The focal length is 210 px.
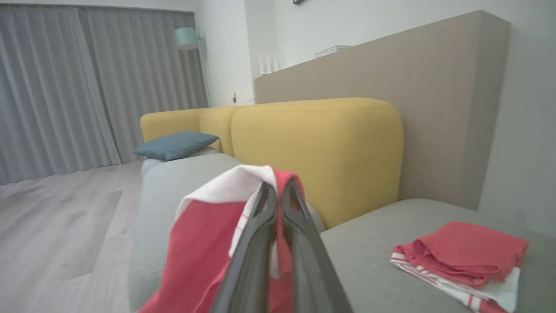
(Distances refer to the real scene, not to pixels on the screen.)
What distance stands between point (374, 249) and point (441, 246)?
4.61 inches

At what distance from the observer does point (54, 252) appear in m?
1.089

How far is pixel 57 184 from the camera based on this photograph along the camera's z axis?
229.1cm

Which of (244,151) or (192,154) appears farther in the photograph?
(192,154)

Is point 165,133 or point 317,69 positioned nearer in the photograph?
point 317,69

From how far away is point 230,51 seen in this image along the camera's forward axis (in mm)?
2108

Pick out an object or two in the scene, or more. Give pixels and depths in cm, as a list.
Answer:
- seat (360,257): 41.1 cm
- yellow upholstered backrest (321,152): 69.7 cm
- garment (204,234): 11.2 cm
- blue-grey cushion (176,145): 152.7 cm

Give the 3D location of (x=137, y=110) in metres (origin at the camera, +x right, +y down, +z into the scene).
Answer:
(-2.077, -0.817, 3.067)

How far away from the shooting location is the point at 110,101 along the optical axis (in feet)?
9.494

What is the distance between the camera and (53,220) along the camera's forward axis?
4.787ft

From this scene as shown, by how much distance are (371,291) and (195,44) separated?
11.032ft

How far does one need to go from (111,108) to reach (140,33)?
114.0cm

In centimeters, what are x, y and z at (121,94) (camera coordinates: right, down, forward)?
(-222.4, -101.6, 293.3)

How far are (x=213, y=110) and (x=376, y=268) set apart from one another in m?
2.043

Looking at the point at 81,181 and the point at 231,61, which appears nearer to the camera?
the point at 231,61

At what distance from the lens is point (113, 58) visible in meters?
2.799

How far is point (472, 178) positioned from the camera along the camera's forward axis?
67.6cm

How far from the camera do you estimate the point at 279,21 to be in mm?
1723
